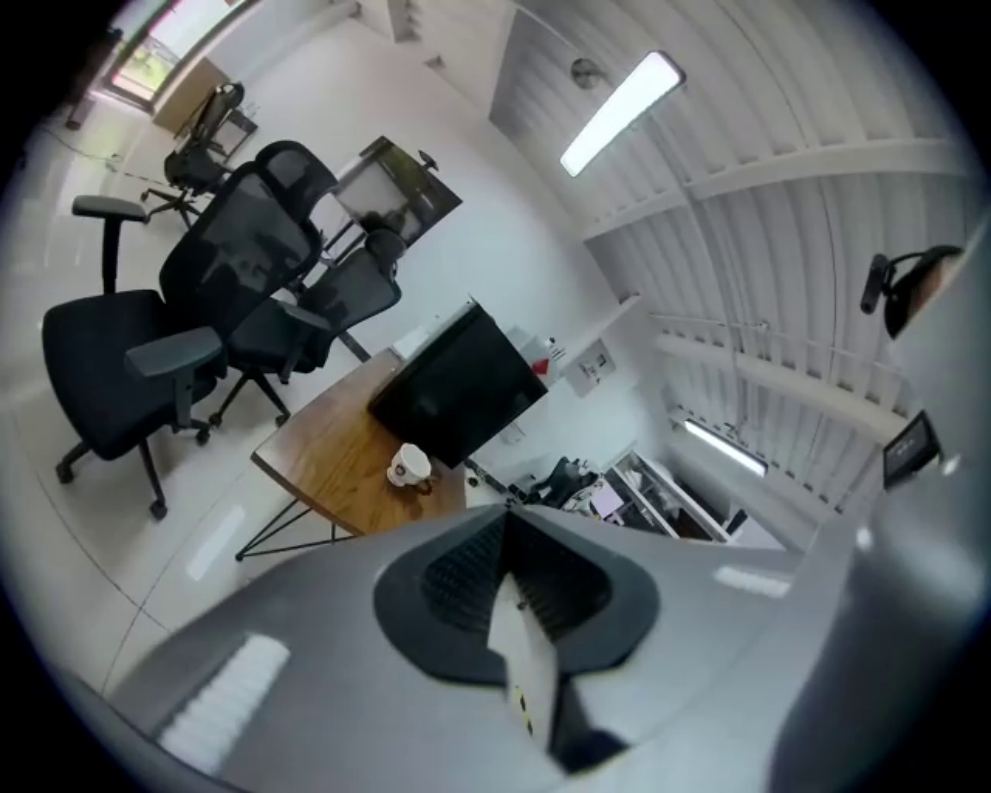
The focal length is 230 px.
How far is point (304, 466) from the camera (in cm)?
37.0
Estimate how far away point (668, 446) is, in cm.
342.2
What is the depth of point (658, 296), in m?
2.151
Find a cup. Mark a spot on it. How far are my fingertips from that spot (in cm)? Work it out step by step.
Where the fingertips would meet: pixel (515, 498), depth ≈ 11.0 cm
Cup: pixel (408, 463), depth ≈ 55.0 cm
Ahead = object depth - fingertip depth = 55.0 - 11.0 = 44.0 cm
Right of the fingertips ≈ -23.7 cm
Down from the fingertips ≈ 13.1 cm
Total distance = sqrt(ahead^2 + right^2 + down^2) = sqrt(44.0^2 + (-23.7)^2 + 13.1^2) = 51.7 cm
